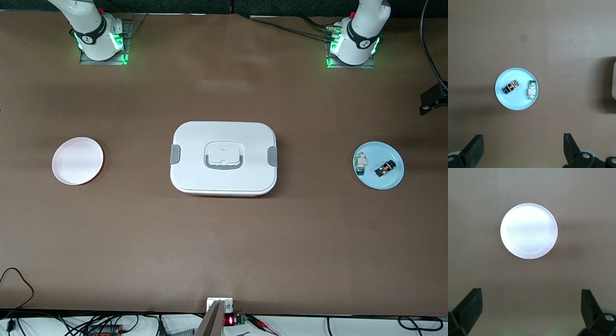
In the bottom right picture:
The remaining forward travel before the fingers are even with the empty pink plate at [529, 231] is 40.4 centimeters.
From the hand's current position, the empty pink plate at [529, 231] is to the left.
